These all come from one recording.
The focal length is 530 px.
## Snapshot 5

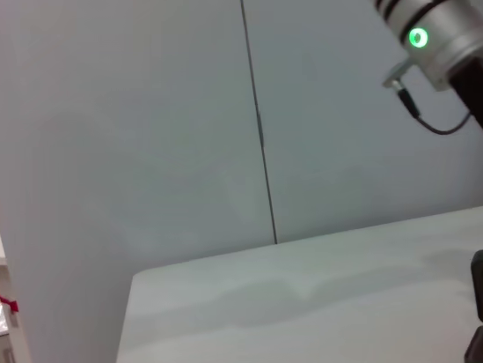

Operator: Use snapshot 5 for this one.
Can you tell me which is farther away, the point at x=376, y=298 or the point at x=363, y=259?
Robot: the point at x=363, y=259
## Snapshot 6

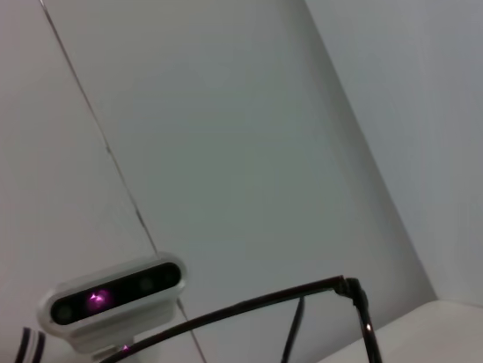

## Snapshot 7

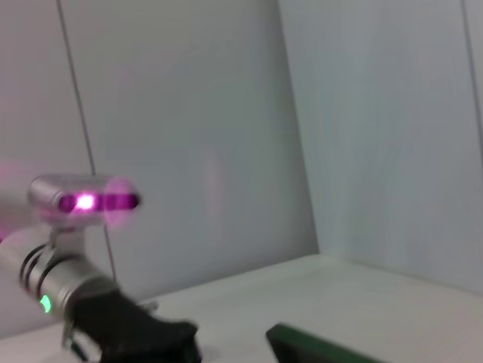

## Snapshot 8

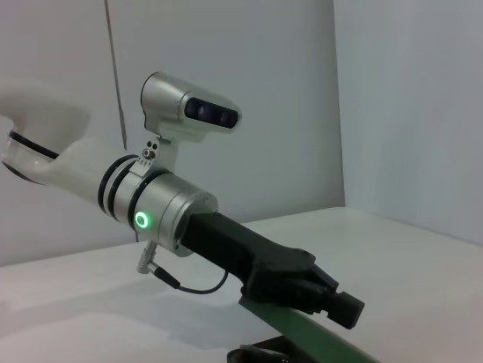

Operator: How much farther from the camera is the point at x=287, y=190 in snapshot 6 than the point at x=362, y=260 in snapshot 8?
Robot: 151 millimeters
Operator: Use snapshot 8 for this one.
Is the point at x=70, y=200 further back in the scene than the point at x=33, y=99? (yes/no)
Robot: yes
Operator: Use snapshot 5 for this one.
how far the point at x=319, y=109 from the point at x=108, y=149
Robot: about 327 millimeters
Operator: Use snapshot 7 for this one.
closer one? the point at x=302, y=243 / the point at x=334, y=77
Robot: the point at x=334, y=77
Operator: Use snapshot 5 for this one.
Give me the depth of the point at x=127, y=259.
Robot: about 816 millimeters
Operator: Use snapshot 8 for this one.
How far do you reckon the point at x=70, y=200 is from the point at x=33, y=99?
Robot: about 374 millimeters
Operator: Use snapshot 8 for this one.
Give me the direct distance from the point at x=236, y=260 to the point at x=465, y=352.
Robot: about 210 millimeters
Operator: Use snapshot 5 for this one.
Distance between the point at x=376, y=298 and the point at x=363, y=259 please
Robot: about 137 millimeters
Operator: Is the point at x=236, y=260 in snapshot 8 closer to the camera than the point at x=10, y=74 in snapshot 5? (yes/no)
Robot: yes
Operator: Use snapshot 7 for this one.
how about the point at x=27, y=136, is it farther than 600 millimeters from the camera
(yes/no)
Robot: yes
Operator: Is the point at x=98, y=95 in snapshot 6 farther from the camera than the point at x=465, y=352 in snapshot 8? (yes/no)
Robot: yes
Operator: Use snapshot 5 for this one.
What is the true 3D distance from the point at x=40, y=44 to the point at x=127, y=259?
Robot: about 330 millimeters
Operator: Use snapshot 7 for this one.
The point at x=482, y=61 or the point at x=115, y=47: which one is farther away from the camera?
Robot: the point at x=115, y=47
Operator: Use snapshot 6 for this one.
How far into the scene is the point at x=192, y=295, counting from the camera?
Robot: about 791 millimeters
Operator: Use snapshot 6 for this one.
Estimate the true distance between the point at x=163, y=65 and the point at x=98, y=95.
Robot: about 105 millimeters
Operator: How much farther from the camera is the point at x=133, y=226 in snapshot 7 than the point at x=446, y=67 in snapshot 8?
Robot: 187 millimeters
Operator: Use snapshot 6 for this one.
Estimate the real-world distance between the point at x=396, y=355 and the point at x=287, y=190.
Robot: about 289 millimeters
